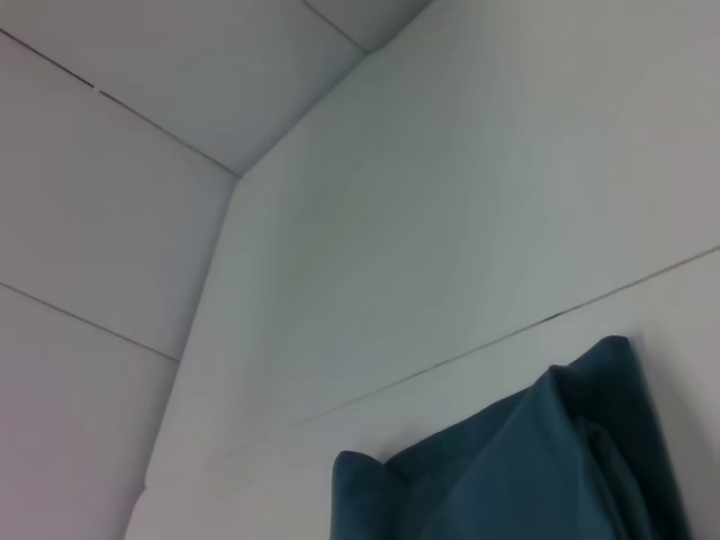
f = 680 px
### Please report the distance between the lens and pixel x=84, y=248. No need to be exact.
approximately 1030 millimeters

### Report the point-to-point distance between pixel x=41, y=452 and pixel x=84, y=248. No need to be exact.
approximately 303 millimeters

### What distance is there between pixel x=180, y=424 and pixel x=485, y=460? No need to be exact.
approximately 581 millimeters

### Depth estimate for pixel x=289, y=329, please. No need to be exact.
approximately 792 millimeters

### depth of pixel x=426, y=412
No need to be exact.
approximately 527 millimeters

